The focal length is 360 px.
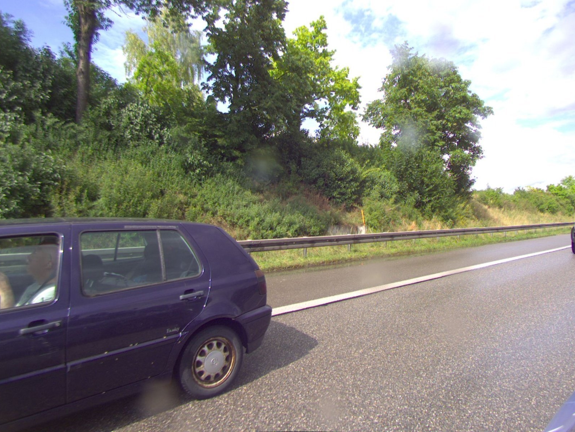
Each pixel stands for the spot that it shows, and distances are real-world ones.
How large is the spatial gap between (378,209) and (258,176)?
20.0ft

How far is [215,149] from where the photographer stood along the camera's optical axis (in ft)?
51.1

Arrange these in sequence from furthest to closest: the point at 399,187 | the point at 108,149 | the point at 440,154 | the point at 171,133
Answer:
the point at 440,154 → the point at 399,187 → the point at 171,133 → the point at 108,149

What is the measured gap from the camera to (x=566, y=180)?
2814 inches

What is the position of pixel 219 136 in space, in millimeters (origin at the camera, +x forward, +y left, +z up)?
(16165, 3044, 3431)

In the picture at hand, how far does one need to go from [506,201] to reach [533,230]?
19566 millimetres

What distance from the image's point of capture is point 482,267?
9.25 metres

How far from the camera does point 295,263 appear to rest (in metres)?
9.58

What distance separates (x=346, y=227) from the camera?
1671 cm

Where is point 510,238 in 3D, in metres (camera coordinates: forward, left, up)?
(19.25, -12.36, -1.21)

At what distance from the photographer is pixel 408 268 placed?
9.24 meters

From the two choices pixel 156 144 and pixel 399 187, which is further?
pixel 399 187

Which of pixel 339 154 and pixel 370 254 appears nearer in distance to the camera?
pixel 370 254

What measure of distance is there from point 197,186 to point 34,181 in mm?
5097

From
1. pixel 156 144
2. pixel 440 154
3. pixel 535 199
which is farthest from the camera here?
pixel 535 199

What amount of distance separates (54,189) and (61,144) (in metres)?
2.32

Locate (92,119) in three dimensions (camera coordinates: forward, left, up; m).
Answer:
(13.05, 6.96, 3.33)

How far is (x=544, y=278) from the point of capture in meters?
7.84

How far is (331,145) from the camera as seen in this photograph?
2110 centimetres

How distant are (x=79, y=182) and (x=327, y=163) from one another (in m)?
11.4

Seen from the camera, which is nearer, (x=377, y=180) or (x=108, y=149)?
(x=108, y=149)

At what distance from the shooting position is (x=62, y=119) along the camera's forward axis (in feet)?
41.6

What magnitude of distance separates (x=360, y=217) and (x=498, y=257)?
23.8 ft
